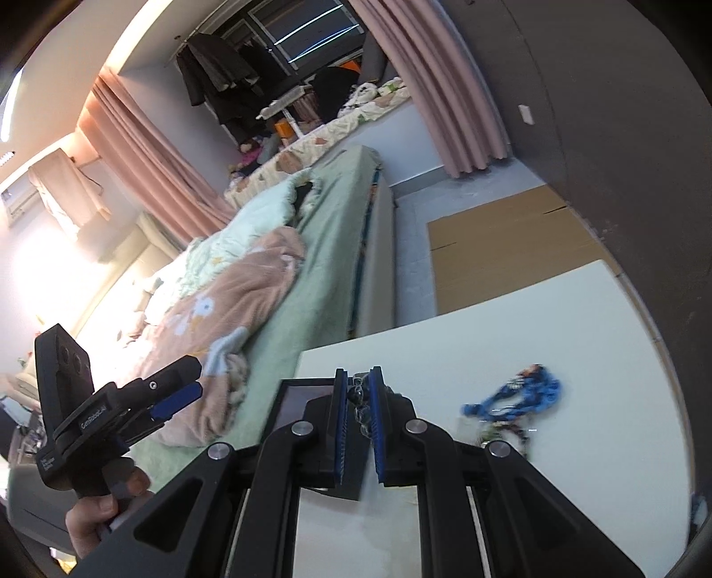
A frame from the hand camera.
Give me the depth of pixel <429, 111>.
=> Its depth is about 45.0 in.
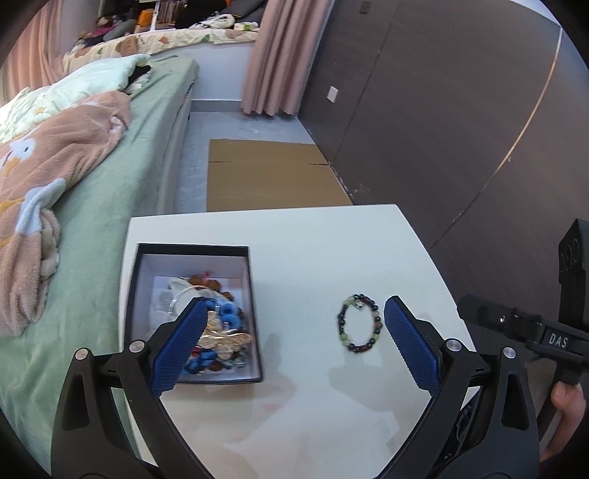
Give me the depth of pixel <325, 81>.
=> Its depth is about 47.8 in.
